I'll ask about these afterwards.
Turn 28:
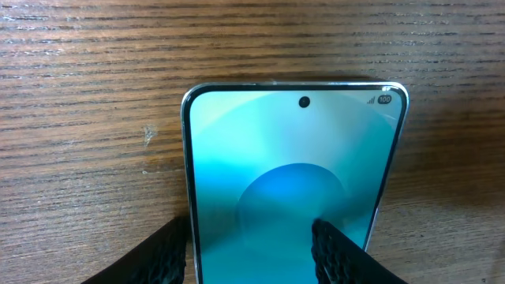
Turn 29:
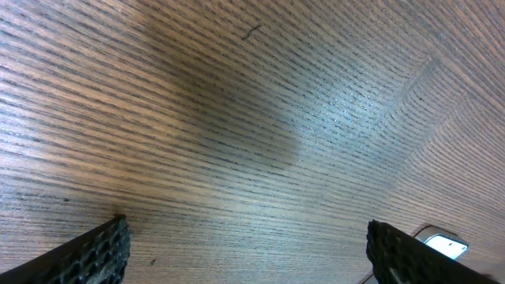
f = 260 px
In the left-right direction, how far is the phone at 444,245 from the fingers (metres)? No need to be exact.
right 0.15
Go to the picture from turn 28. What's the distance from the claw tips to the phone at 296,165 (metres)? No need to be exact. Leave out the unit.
0.03
